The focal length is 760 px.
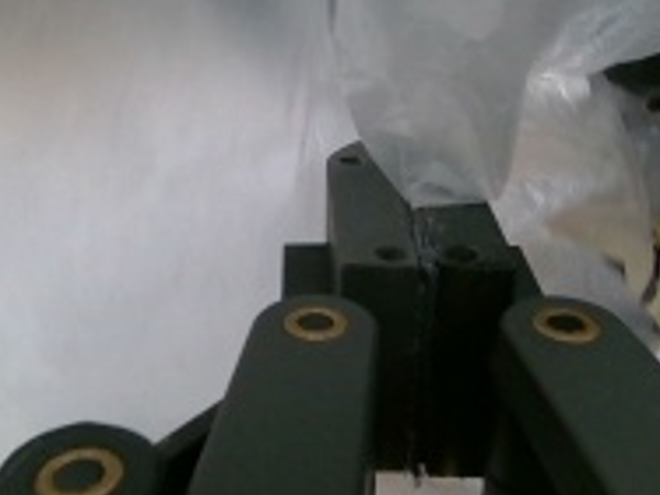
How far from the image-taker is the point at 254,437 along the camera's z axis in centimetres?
6.1

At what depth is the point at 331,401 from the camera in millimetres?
65

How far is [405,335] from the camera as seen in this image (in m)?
0.09

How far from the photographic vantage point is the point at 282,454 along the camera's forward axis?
0.06m

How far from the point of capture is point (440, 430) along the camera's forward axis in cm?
9.3

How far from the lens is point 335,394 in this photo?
6.6 centimetres

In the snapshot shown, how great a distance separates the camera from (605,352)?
72 millimetres

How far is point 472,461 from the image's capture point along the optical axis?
0.09 m
